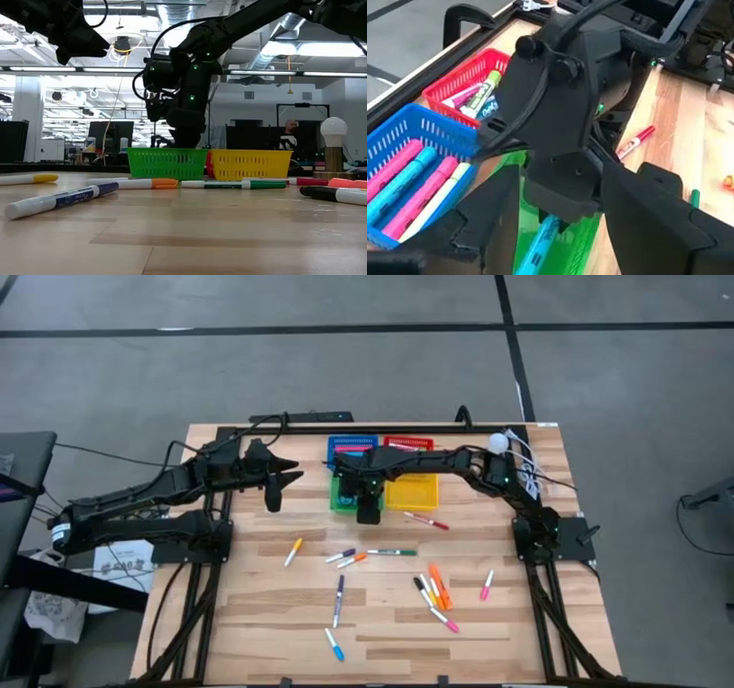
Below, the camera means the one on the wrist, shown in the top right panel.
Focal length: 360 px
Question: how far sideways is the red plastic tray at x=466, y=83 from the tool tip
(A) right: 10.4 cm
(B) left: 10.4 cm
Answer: B

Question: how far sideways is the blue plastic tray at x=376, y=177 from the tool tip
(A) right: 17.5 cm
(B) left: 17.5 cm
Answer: B

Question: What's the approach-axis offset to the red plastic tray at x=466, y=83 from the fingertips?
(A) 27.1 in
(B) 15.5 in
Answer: B

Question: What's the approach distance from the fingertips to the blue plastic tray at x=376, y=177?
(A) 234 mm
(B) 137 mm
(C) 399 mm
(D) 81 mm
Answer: A

